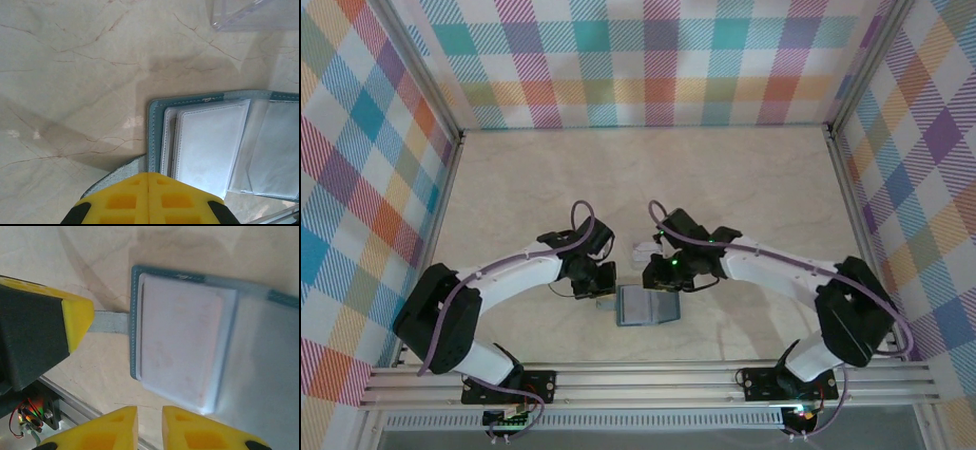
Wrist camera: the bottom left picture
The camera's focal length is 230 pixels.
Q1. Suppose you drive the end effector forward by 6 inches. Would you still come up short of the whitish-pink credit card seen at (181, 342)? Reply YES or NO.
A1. NO

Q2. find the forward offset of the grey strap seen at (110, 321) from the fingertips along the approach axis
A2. 11.8 centimeters

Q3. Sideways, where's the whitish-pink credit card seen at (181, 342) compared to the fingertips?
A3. 2.3 centimeters to the right

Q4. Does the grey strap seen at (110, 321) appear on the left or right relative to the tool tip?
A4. Left

